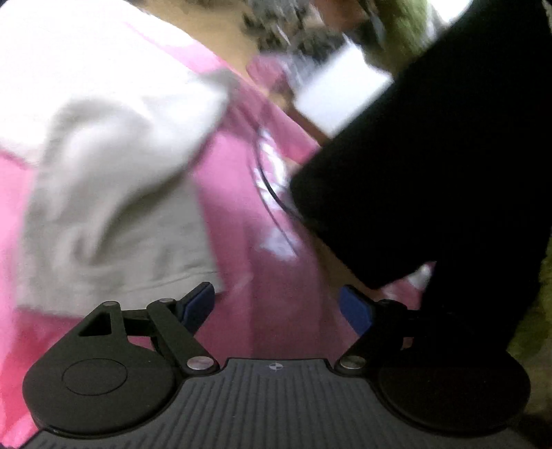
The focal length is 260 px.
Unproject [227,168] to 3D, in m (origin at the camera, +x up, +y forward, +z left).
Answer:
(0.060, 0.261, 0.051)

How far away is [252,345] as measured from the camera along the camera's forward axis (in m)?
0.202

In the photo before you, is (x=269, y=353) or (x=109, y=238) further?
(x=269, y=353)

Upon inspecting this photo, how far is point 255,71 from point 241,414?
152.6 cm

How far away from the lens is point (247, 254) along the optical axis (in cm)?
23.6

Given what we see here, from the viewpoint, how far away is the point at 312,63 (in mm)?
1287

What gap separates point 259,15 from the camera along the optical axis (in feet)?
4.407

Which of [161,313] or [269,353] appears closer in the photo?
[161,313]

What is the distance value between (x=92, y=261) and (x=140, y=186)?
2.97 inches

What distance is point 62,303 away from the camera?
0.124 metres

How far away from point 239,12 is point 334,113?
1.577m

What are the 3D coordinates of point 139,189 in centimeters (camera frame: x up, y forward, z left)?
(2.9, 19.0, 11.3)

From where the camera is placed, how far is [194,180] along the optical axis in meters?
0.230

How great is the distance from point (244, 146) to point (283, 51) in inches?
59.60

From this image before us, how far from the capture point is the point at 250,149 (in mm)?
293

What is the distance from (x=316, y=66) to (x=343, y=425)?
158.5 centimetres

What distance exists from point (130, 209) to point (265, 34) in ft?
5.987

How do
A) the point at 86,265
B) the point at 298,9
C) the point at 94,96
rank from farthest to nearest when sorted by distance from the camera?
the point at 298,9 → the point at 94,96 → the point at 86,265

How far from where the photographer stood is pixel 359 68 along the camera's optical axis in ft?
3.355

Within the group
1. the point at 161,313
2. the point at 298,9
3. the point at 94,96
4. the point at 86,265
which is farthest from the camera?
the point at 298,9

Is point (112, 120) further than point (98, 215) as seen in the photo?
Yes

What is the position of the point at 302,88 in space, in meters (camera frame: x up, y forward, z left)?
(0.732, 1.235, -0.142)

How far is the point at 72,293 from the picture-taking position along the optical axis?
0.131 meters
